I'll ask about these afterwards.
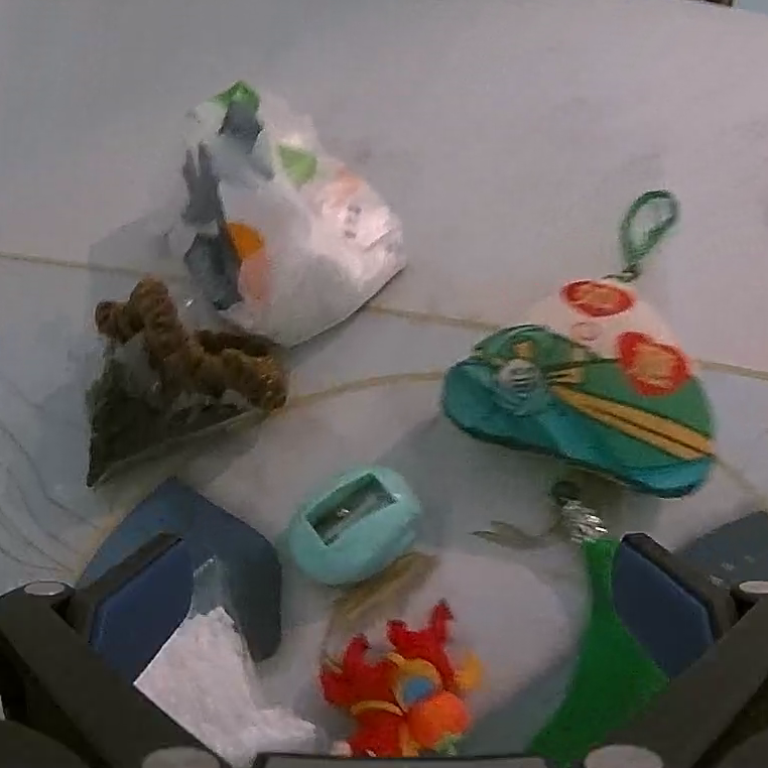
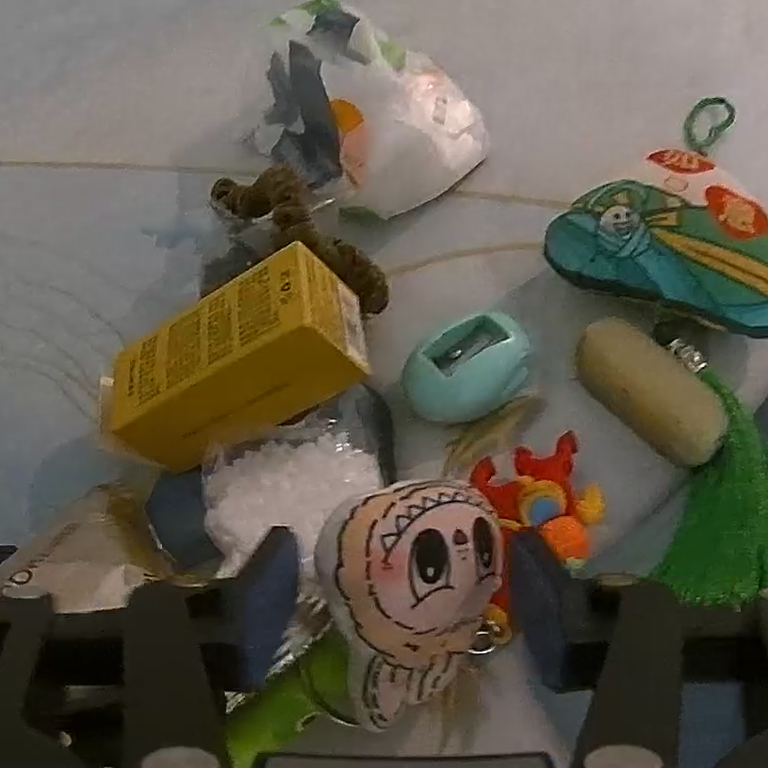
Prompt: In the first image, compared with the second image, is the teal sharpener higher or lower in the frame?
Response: lower

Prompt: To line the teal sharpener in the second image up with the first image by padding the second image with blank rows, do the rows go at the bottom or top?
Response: top

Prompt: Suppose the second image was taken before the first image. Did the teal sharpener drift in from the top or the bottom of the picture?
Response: the top

